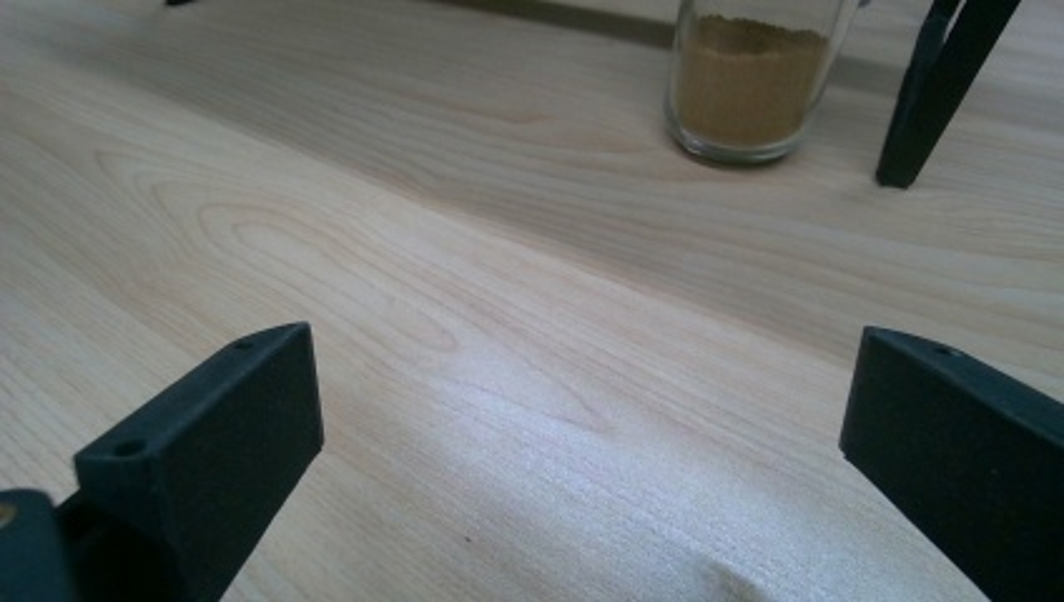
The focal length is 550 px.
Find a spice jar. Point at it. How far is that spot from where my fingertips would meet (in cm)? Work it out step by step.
Where the fingertips would meet: pixel (574, 332), depth ~ 11.2 cm
Spice jar: pixel (756, 48), depth ~ 27.3 cm
Ahead = object depth - fingertip depth = 27.3 - 11.2 = 16.1 cm
Right of the fingertips ~ 10.5 cm
Down from the fingertips ~ -13.3 cm
Straight-line distance = sqrt(ahead**2 + right**2 + down**2) = sqrt(16.1**2 + 10.5**2 + (-13.3)**2) = 23.4 cm
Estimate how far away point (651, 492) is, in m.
0.18
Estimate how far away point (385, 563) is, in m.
0.17
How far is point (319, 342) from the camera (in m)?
0.23
